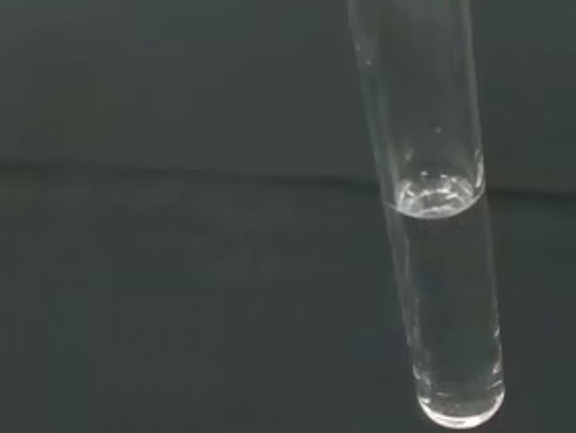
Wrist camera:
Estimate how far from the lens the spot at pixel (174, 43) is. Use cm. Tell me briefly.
Depth: 69.8 centimetres.

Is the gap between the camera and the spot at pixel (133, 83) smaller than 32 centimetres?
no

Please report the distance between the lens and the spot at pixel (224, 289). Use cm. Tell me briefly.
Approximately 53.0 centimetres.

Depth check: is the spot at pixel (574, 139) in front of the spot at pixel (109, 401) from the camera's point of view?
no

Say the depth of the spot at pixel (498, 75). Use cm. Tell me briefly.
Somewhere near 64.9 centimetres.

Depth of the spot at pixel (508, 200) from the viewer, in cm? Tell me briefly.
Maybe 56.8 centimetres.

